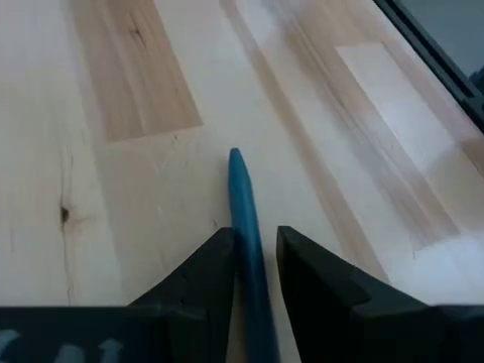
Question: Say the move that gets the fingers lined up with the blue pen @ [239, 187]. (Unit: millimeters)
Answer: To aim the arm at the blue pen @ [239, 187], jog it 4 mm to the left and 18 mm up.

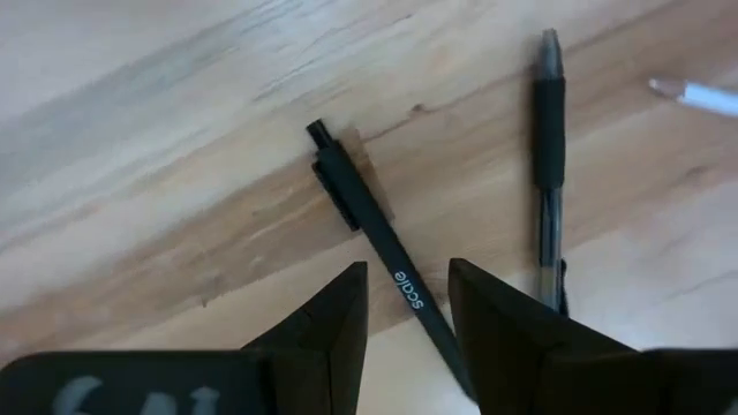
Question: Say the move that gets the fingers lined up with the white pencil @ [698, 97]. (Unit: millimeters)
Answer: To aim the arm at the white pencil @ [698, 97], jog it 113 mm to the right and 48 mm up.

